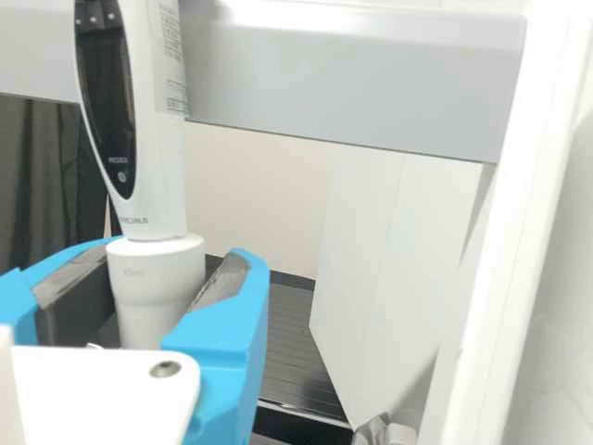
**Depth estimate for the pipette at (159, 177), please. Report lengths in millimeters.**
The pipette at (159, 177) lies at roughly 113 millimeters from the camera.

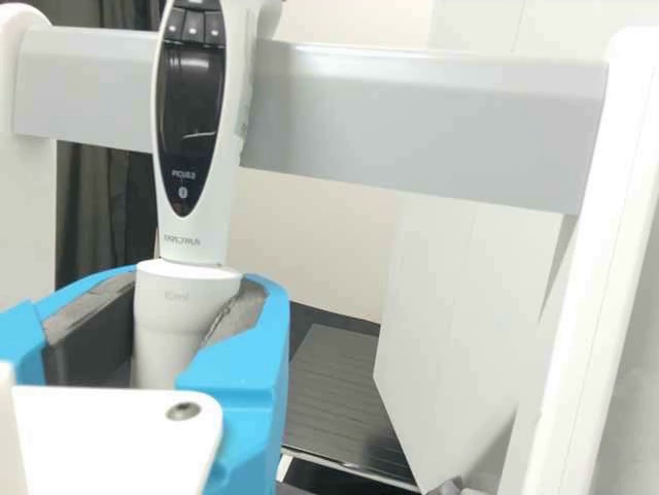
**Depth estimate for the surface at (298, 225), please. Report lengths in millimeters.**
The surface at (298, 225) lies at roughly 1036 millimeters from the camera.

